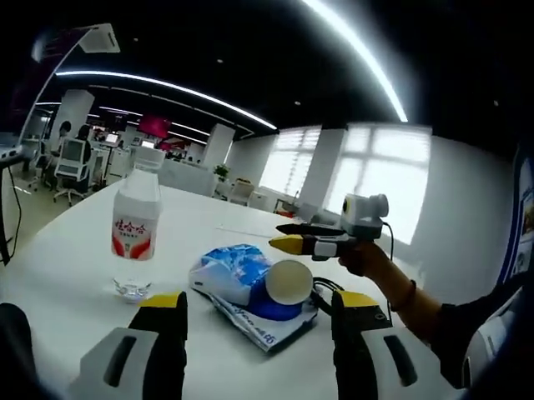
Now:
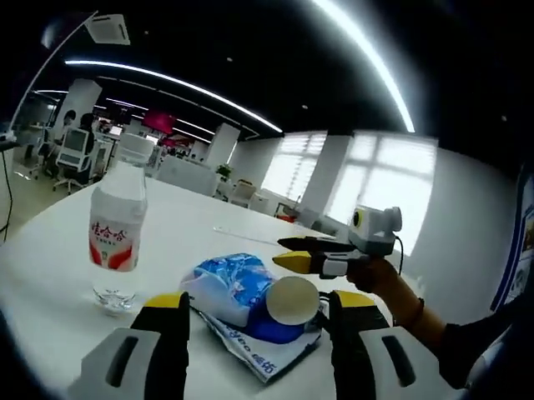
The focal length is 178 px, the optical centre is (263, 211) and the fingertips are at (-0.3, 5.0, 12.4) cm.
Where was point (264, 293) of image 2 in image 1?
[263, 277]
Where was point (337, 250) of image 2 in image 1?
[328, 234]
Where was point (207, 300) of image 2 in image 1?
[213, 284]
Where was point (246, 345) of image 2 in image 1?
[249, 320]
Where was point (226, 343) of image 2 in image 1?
[232, 318]
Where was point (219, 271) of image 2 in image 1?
[223, 258]
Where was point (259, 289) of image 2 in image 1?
[259, 273]
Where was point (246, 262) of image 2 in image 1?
[247, 252]
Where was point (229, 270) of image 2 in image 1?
[232, 257]
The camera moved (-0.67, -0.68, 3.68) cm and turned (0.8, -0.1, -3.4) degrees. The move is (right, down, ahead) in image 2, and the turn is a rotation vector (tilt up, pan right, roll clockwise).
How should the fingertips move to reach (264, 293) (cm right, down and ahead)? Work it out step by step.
In image 1: (263, 277)
Lens distortion: too large to triangulate
Depth by eye: about 21.7 cm
Right of the camera: about 0.0 cm
Down from the camera: about 10.9 cm
From the fingertips = (right, down, depth) - fingertips = (0.0, 10.9, 21.7) - (-0.3, 5.0, 12.4) = (0.3, 5.9, 9.3) cm
Between the fingers? no
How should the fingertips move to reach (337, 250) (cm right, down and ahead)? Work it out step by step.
In image 1: (328, 234)
Lens distortion: too large to triangulate
Depth by eye: about 26.4 cm
Right of the camera: about 11.9 cm
Down from the camera: about 6.3 cm
From the fingertips = (right, down, depth) - fingertips = (11.9, 6.3, 26.4) - (-0.3, 5.0, 12.4) = (12.2, 1.3, 14.0) cm
Between the fingers? no
